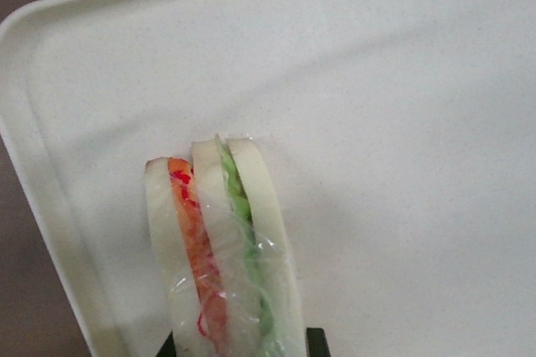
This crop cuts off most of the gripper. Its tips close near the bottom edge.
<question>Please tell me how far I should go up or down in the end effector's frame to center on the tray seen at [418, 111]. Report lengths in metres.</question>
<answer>up by 0.099</answer>
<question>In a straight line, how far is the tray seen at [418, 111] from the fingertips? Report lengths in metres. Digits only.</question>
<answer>0.129</answer>
